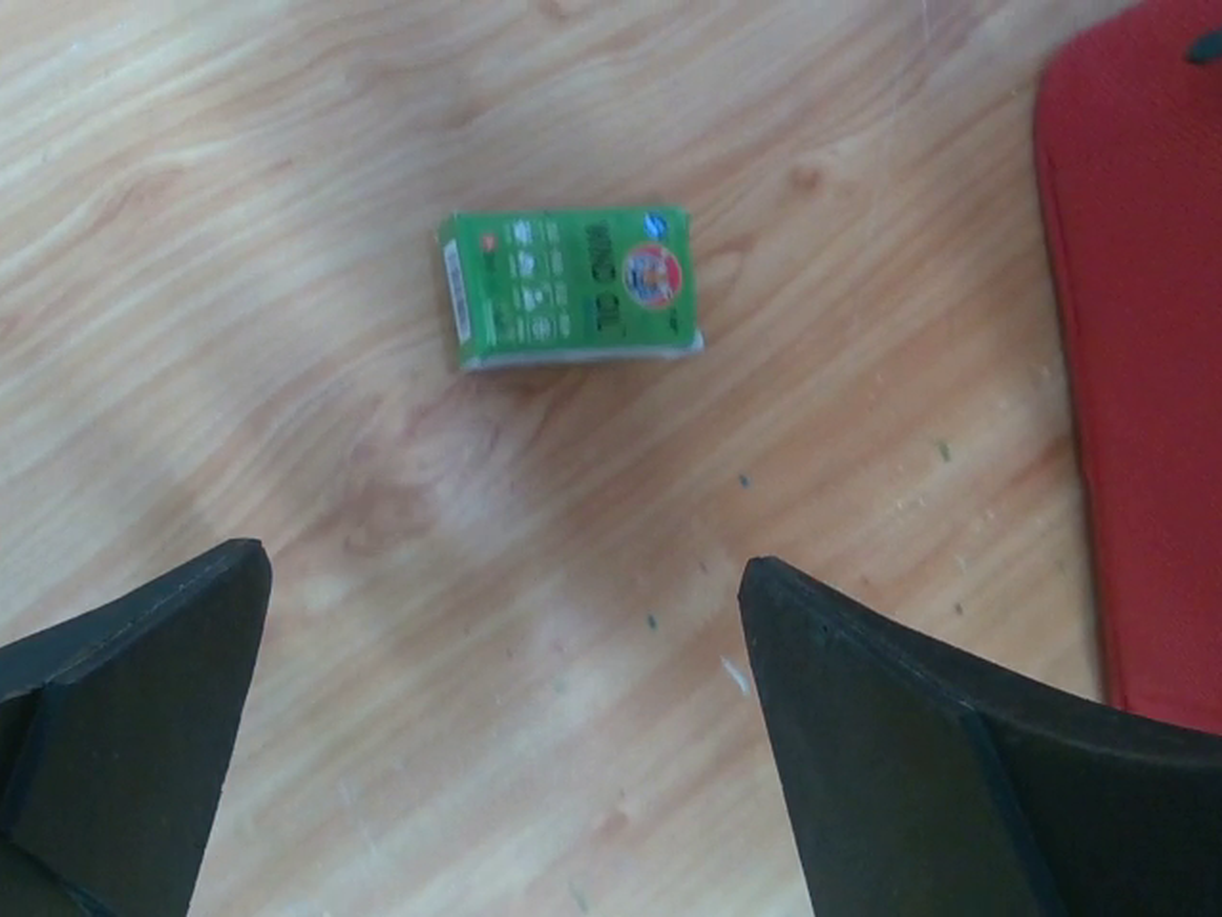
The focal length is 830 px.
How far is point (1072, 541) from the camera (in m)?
0.25
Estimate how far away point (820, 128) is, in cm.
23.2
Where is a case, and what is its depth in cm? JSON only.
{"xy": [1190, 344], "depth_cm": 21.1}
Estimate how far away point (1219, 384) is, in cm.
20.6
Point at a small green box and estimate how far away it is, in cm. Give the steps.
Pixel: (566, 287)
Endpoints: (565, 209), (575, 362)
Size in pixels = √((575 - 565)² + (362 - 209)²) = 153 px
True size ≈ 3.6 cm
Depth = focal length · true size / size in pixels = 830 · 3.6 / 153 = 19.5 cm
